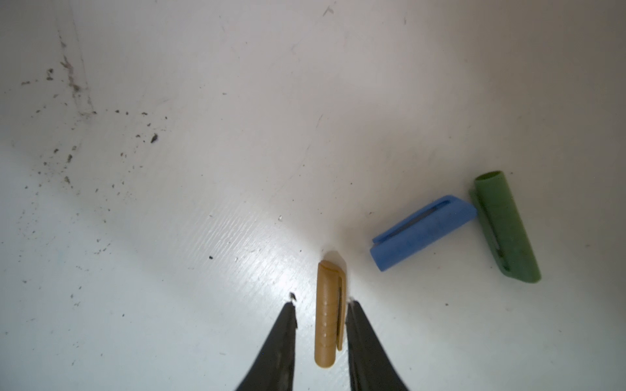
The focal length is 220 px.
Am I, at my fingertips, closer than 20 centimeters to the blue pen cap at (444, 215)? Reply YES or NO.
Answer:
YES
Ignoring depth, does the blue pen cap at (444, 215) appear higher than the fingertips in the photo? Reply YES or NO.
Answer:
YES
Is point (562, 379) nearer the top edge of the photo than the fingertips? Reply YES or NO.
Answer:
NO
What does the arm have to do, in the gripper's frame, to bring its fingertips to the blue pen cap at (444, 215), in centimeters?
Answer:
right 6.7 centimeters / up 2.5 centimeters / forward 3.5 centimeters
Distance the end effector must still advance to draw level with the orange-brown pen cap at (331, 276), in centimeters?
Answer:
2.9 centimeters
